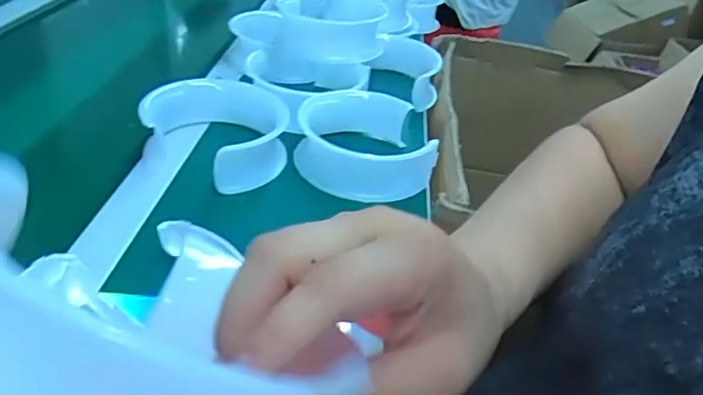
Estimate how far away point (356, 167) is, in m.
0.571
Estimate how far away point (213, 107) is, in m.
0.567
